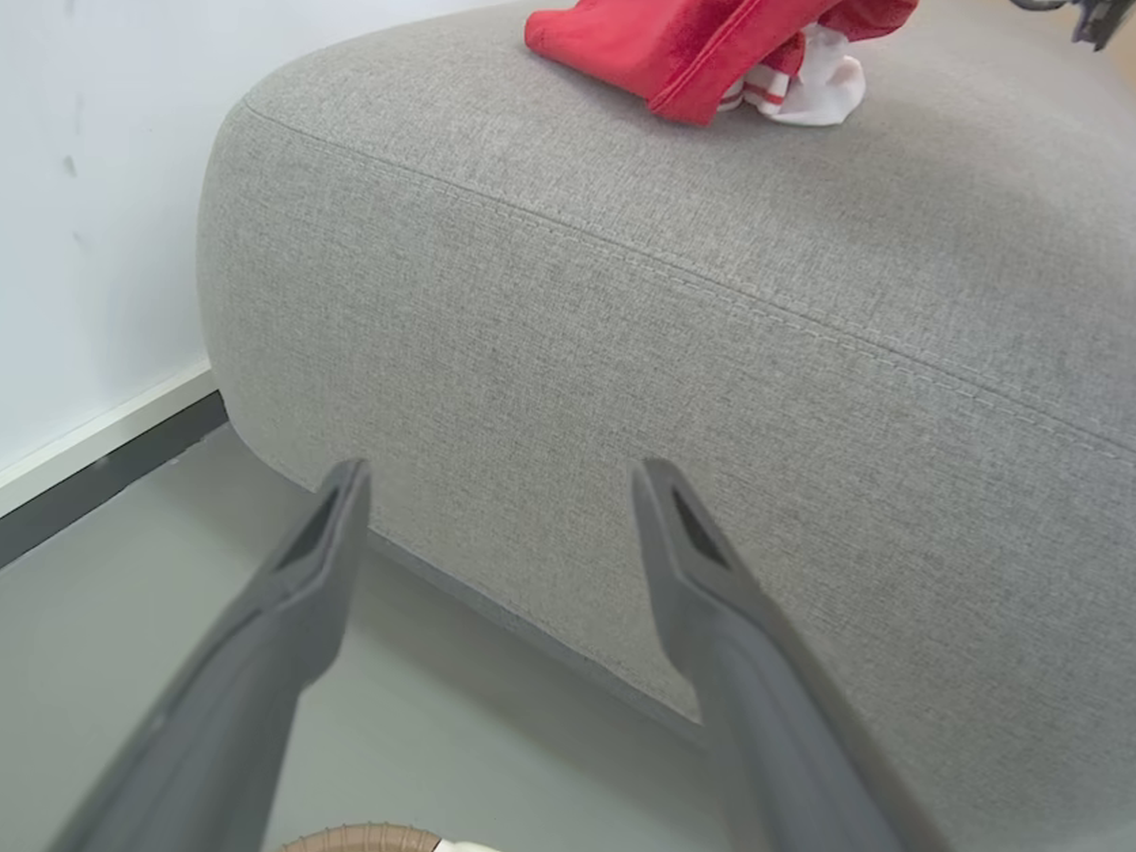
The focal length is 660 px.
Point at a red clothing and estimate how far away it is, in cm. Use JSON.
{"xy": [697, 10], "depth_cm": 25.9}
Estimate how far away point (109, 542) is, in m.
0.497
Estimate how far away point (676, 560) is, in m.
0.094
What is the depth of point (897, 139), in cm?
29.9
